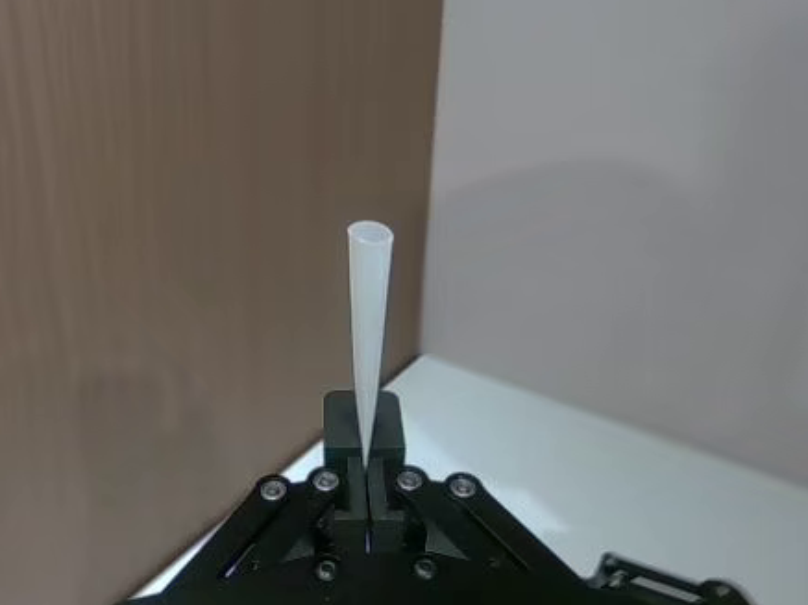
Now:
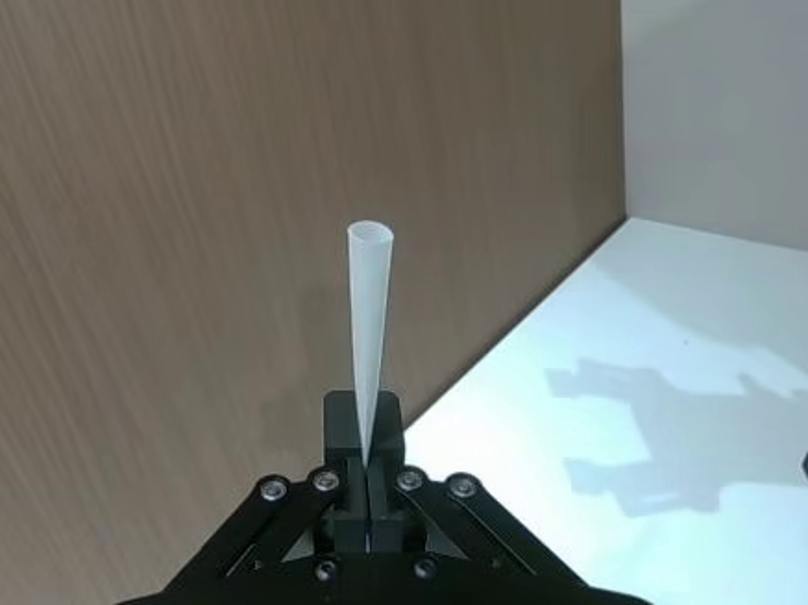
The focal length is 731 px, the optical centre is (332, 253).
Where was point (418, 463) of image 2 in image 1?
hidden
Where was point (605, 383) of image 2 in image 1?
hidden
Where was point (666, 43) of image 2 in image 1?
[474, 205]
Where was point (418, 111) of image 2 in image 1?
[254, 228]
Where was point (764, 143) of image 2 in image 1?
[543, 305]
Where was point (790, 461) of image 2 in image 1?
hidden
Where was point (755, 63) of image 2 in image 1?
[542, 237]
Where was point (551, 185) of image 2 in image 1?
hidden
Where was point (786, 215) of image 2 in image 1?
[554, 371]
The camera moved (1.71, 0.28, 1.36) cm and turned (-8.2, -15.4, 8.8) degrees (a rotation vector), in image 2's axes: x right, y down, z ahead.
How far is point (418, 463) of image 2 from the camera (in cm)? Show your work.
In image 1: hidden, so can't triangulate
Depth ≈ 54.8 cm
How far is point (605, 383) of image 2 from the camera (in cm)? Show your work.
In image 1: hidden, so can't triangulate
Depth ≈ 59.0 cm
